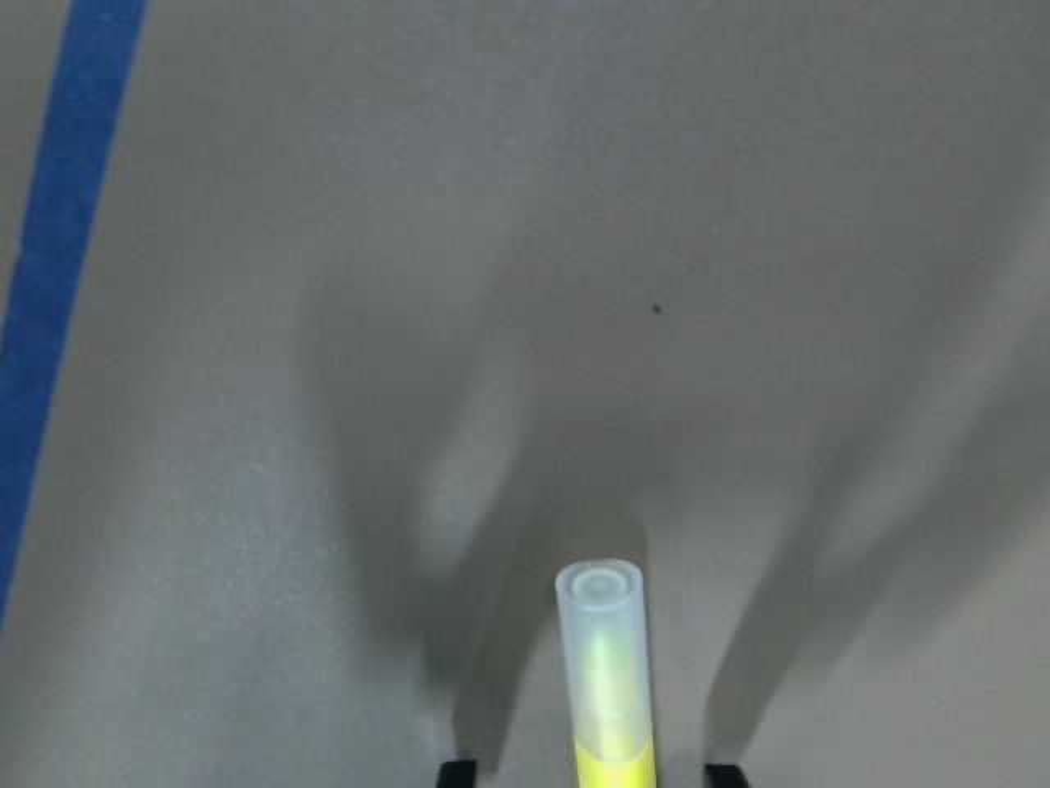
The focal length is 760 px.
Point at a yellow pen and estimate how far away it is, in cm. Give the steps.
Position in the image: (607, 680)
Edges: (567, 677), (649, 671)
Span in the image = sqrt((649 - 567)**2 + (677 - 671)**2) = 82 px
Real span ~ 1.5 cm
Depth = focal length * real span / span in the image = 760 * 1.5 / 82 = 13.9 cm
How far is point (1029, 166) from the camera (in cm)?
11.9
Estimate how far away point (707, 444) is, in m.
0.13
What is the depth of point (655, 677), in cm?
15.1
